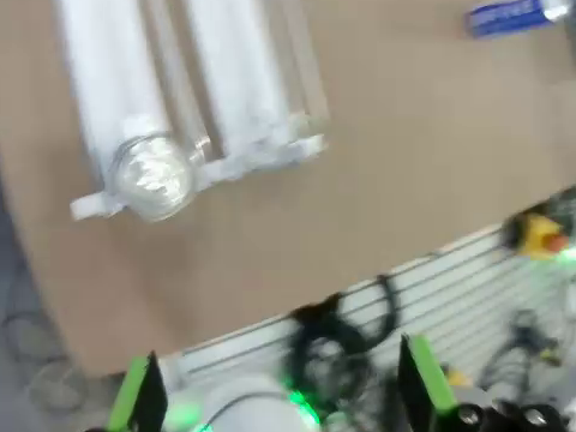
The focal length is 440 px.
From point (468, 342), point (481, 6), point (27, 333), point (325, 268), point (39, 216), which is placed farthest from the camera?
point (27, 333)

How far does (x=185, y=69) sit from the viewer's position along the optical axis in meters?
0.38

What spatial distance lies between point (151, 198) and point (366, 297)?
1.528 feet

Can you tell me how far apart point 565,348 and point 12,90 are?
1176 millimetres

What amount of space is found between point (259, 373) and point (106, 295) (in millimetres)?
286

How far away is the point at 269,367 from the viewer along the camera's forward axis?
592mm

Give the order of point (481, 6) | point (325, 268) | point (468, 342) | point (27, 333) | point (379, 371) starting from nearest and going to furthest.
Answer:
point (325, 268) → point (481, 6) → point (379, 371) → point (468, 342) → point (27, 333)

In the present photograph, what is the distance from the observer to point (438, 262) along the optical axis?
697mm

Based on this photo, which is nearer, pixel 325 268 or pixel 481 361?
pixel 325 268

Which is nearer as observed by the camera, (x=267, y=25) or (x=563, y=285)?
(x=267, y=25)

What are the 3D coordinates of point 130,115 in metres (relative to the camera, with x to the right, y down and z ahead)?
(-0.137, -0.088, 0.358)

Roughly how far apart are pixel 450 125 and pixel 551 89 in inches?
9.93

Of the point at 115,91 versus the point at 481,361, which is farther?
the point at 481,361

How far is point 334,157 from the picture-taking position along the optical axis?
17.75 inches

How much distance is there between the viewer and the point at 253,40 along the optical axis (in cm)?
39.8

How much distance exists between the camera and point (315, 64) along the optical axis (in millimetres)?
431

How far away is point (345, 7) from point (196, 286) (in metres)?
0.33

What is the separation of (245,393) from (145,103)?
1.280 feet

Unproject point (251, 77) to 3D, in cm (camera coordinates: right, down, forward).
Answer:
(-3.4, -13.2, 40.0)

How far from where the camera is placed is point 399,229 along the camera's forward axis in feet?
1.61

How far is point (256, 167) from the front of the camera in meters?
0.41

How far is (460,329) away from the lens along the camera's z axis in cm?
73.8

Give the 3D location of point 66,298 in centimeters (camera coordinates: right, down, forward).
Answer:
(-20.5, 7.7, 36.5)
